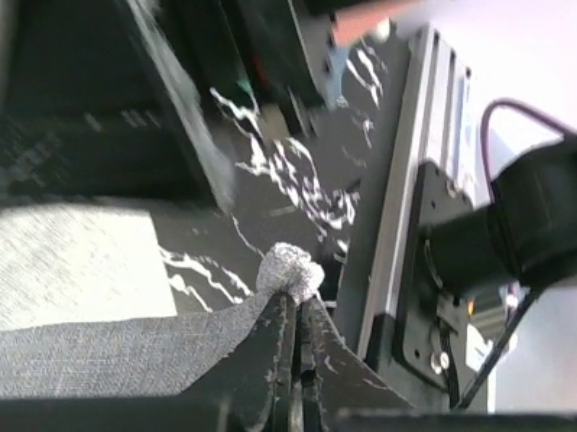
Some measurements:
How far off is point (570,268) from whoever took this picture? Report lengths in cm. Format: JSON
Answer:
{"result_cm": 33.7}
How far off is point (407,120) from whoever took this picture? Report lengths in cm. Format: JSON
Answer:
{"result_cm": 50.9}
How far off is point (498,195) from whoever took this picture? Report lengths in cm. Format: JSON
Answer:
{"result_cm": 37.7}
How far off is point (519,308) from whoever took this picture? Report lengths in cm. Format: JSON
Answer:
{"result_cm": 37.5}
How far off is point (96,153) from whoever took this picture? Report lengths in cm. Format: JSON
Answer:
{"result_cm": 13.8}
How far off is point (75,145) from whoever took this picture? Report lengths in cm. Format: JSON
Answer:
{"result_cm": 13.9}
